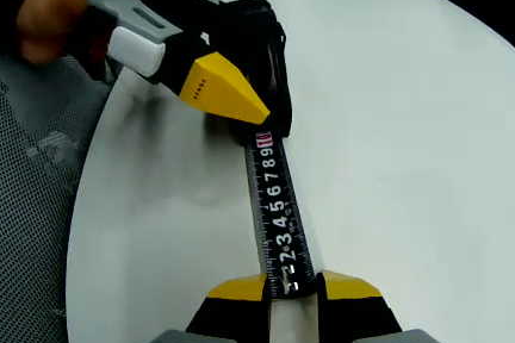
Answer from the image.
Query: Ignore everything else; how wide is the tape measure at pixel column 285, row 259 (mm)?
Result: around 25mm
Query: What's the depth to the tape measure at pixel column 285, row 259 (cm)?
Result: around 11.8cm
